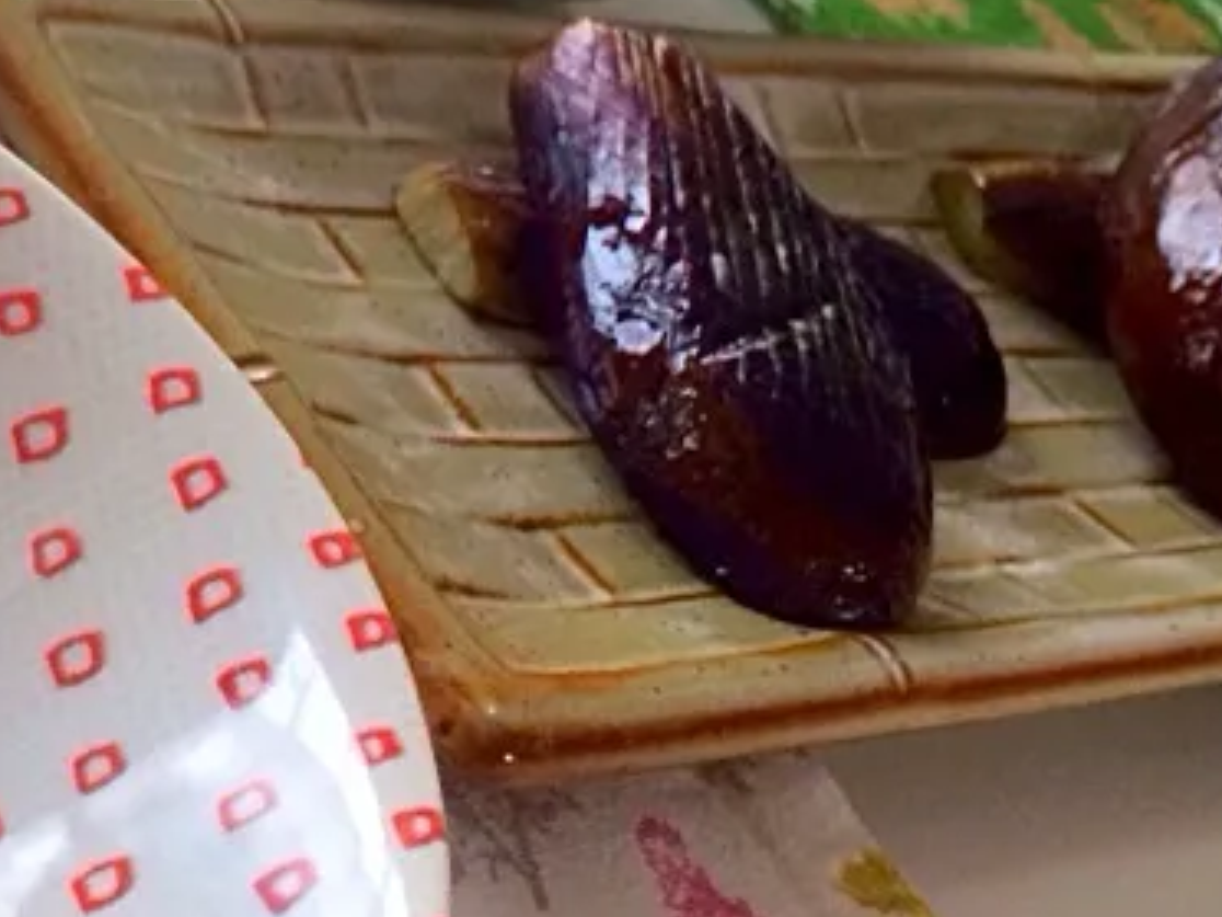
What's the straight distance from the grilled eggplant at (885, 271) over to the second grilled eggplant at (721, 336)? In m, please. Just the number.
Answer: 0.047
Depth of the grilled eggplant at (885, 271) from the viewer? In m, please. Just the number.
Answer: 0.421
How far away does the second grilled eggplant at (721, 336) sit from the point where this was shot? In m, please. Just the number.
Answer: 0.384
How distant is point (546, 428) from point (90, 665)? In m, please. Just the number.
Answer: 0.115
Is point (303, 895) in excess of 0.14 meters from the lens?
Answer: Yes.
